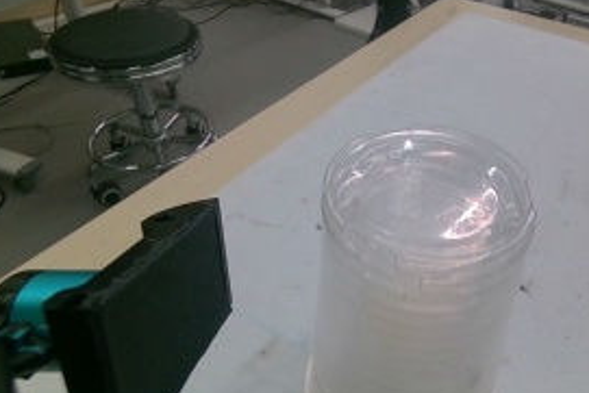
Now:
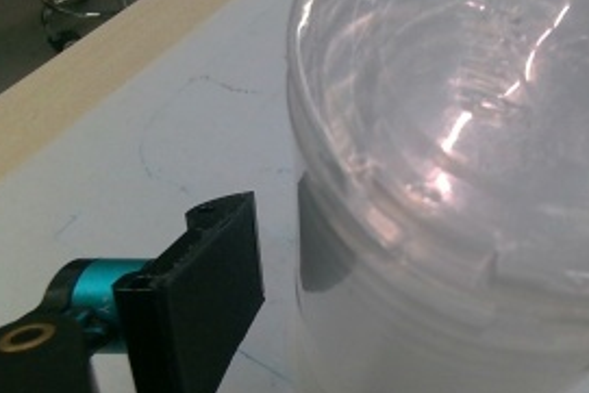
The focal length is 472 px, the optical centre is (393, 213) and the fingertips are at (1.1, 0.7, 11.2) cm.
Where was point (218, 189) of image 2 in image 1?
[246, 303]
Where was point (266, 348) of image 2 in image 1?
out of view
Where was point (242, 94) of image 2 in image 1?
[268, 228]
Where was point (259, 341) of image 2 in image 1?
out of view
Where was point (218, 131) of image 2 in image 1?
[248, 257]
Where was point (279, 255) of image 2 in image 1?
[293, 355]
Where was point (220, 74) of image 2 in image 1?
[251, 213]
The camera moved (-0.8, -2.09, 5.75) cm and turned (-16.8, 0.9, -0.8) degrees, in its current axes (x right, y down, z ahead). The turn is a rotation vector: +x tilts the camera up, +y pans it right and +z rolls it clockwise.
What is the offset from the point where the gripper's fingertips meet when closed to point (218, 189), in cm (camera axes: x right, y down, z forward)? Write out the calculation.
In image 1: (246, 303)
Lens distortion: small
With the camera's turn undone = (246, 303) rotated by (16.8, -0.9, 0.8) degrees = (239, 161)
Shift in y = 161 - 189 = -28 px
Pixels from centre = 161 - 213 = -52 px
Depth = (focal length * move down - pixels from centre * move ahead) / shift = (472 * (-2.09) - (-52) * 5.75) / (-28) = (-986.48 - (-299)) / (-28) = -687.48 / (-28) = 24.6 cm
Right of the camera = (x - centre x) * depth / focal length = (218 - 393) * 24.6 / 472 = -9.1 cm
Down from the camera = (y - centre y) * depth / focal length = (189 - 213) * 24.6 / 472 = -1.3 cm
From the fingertips = (right, down, depth) - fingertips = (-9.1, -1.3, 24.6) - (1.1, 0.7, 11.2) = (-10.2, -2.0, 13.4) cm
Between the fingers? no
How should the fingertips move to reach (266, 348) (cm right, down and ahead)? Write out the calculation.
In image 1: out of view, so can't triangulate
Depth by eye ≈ 20.3 cm
Right of the camera = (x - centre x) * depth / focal length = (266 - 393) * 20.3 / 472 = -5.5 cm
Down from the camera = (y - centre y) * depth / focal length = (348 - 213) * 20.3 / 472 = 5.8 cm
From the fingertips = (right, down, depth) - fingertips = (-5.5, 5.8, 20.3) - (1.1, 0.7, 11.2) = (-6.6, 5.1, 9.1) cm
Between the fingers? no
